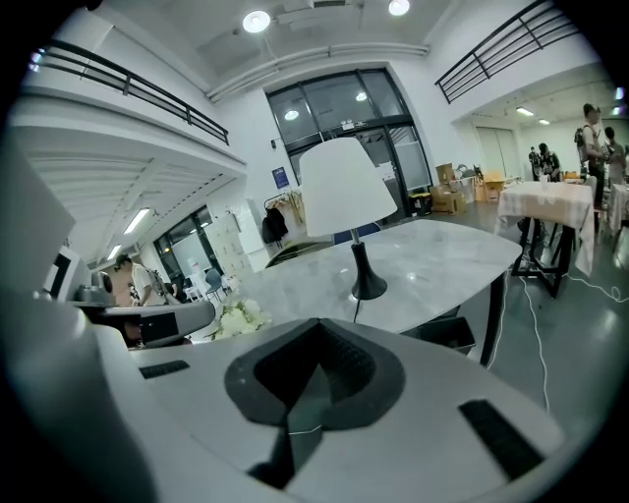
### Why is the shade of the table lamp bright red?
The lamp's shade isn't red; it is white.

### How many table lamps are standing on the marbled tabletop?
One

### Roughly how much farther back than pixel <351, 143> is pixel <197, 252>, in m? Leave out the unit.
3.47

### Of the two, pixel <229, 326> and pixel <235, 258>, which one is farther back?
pixel <235, 258>

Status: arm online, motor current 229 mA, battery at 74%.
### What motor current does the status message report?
The reported motor current is 229 mA.

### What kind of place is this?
A large indoor workspace with a high ceiling

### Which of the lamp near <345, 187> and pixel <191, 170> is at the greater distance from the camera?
pixel <191, 170>

